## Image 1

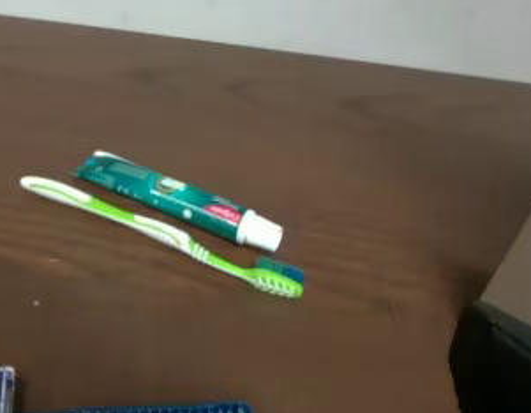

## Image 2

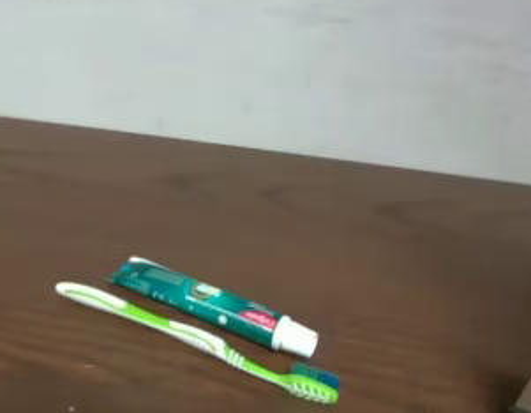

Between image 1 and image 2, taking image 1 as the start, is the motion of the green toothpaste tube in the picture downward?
Yes.
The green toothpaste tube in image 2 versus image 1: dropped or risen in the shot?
Dropped.
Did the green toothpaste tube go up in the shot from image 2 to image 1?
Yes.
